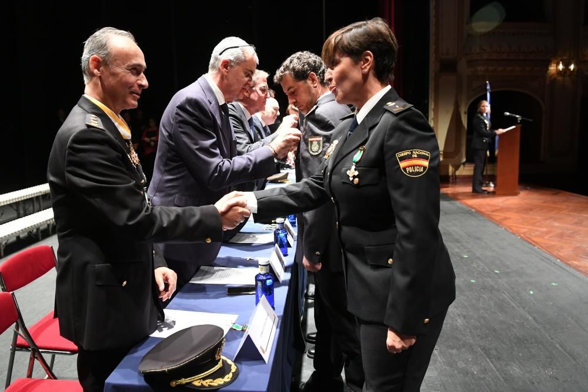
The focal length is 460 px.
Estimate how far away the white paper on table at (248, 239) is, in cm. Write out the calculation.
Endpoints: (229, 240), (273, 241)
True size ≈ 26.2 cm
Apparent size = sqrt((273 - 229)^2 + (241 - 240)^2) = 44 px
Depth = focal length * true size / apparent size = 460 * 26.2 / 44 = 273.9 cm
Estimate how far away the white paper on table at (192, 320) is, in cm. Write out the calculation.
Endpoints: (150, 336), (237, 315)
True size ≈ 31.2 cm
Apparent size = sqrt((237 - 150)^2 + (336 - 315)^2) = 89 px
Depth = focal length * true size / apparent size = 460 * 31.2 / 89 = 161.3 cm
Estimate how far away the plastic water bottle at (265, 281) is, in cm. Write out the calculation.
Endpoints: (268, 260), (269, 303)
True size ≈ 16.7 cm
Apparent size = sqrt((269 - 268)^2 + (303 - 260)^2) = 43 px
Depth = focal length * true size / apparent size = 460 * 16.7 / 43 = 178.7 cm
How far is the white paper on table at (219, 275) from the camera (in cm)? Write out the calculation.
Endpoints: (194, 275), (255, 276)
True size ≈ 27.1 cm
Apparent size = sqrt((255 - 194)^2 + (276 - 275)^2) = 61 px
Depth = focal length * true size / apparent size = 460 * 27.1 / 61 = 204.4 cm
